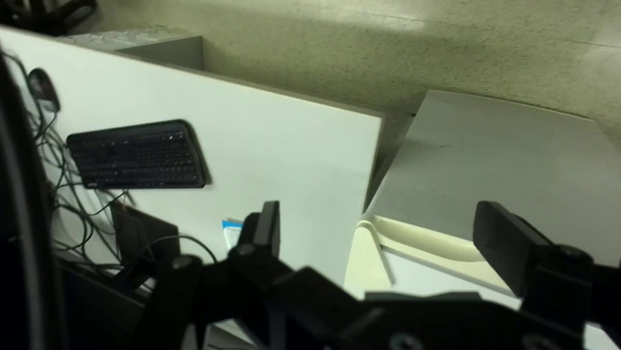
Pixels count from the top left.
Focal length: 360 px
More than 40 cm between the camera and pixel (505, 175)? Yes.
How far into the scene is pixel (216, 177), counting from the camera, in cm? Approx. 81.1 cm.
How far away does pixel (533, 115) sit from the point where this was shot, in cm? Approx. 103.0 cm.
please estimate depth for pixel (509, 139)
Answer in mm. Approx. 847 mm.
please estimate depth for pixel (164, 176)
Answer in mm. Approx. 871 mm.
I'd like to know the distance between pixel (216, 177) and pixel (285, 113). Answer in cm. Approx. 25.6 cm.
